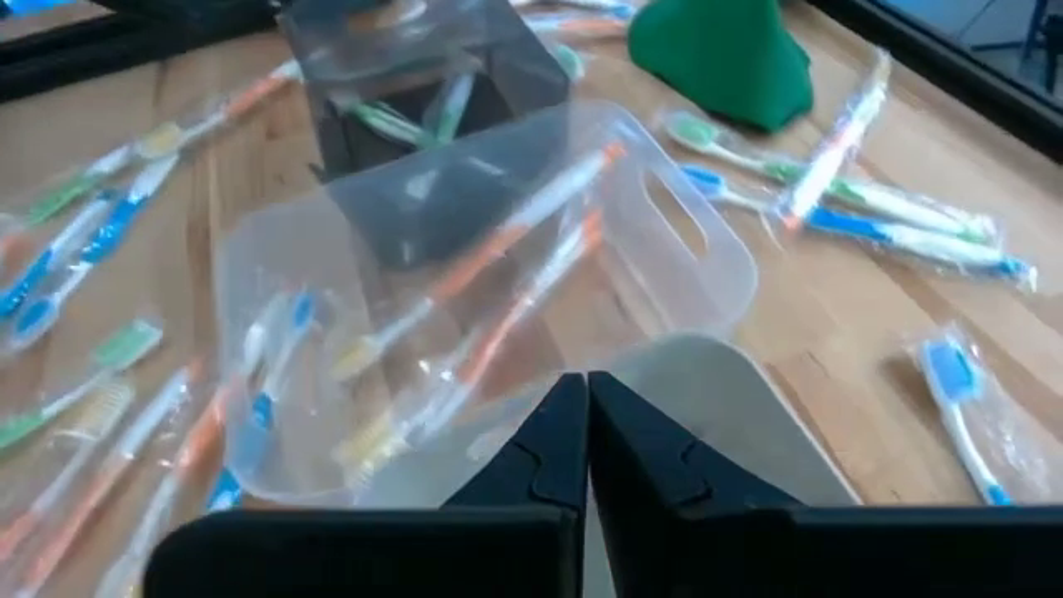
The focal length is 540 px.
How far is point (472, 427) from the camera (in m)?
0.178
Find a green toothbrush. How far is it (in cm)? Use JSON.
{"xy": [135, 339], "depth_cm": 30.1}
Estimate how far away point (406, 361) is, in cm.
27.9
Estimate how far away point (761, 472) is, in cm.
18.0
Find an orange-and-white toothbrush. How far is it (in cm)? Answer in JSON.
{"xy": [582, 173], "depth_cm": 26.9}
